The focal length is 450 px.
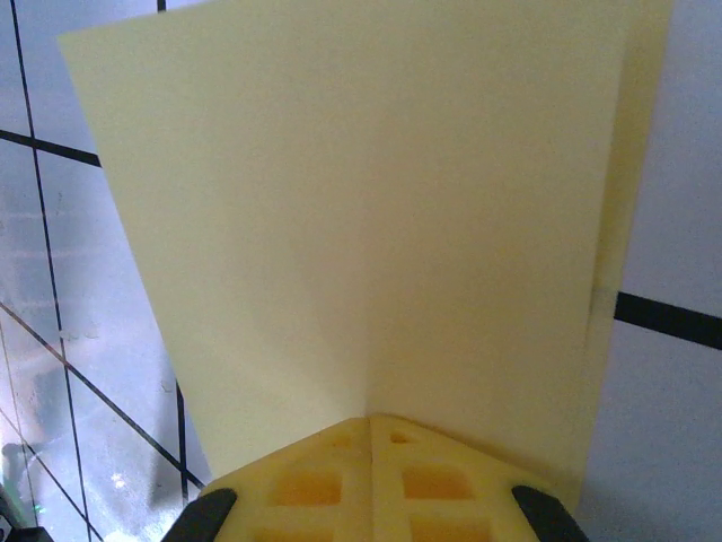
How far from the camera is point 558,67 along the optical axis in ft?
0.19

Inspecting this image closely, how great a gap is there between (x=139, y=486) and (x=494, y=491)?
6.91 inches

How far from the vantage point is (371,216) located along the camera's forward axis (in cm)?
8.2

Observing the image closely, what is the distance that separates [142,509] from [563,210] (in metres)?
0.21

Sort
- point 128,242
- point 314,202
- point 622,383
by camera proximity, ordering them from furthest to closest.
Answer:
1. point 128,242
2. point 314,202
3. point 622,383

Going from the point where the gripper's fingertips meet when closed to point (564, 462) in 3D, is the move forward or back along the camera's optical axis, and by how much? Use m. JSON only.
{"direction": "back", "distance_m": 0.023}

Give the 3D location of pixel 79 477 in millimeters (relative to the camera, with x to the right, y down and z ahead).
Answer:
(-150, 107, 235)

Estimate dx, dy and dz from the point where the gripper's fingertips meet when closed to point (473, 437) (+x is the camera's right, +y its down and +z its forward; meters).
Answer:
(0.018, -0.005, -0.013)

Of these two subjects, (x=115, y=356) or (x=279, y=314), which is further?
(x=115, y=356)

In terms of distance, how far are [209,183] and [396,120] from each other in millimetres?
56

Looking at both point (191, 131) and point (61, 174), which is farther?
point (61, 174)

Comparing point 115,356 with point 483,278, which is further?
point 115,356

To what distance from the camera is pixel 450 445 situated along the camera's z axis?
75mm

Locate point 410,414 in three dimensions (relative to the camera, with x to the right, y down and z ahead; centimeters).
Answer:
(1.0, 2.7, 8.7)

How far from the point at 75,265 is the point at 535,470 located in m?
0.18

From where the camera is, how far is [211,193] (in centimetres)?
11.0

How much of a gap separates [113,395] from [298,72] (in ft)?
0.52

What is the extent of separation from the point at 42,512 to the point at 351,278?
1.142ft

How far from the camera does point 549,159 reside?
6.2 cm

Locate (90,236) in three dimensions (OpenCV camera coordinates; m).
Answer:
(-0.099, -0.014, 0.162)

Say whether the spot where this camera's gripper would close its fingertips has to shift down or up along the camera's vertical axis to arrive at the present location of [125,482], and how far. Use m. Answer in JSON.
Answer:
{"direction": "down", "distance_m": 0.057}

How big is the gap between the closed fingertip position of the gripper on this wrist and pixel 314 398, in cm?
1.7

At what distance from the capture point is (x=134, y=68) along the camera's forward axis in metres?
0.12

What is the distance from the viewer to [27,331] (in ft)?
0.78

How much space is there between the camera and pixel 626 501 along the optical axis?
0.07 meters

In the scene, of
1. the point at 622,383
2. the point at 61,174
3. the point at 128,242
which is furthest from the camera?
the point at 61,174

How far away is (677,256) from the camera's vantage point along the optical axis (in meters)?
0.06
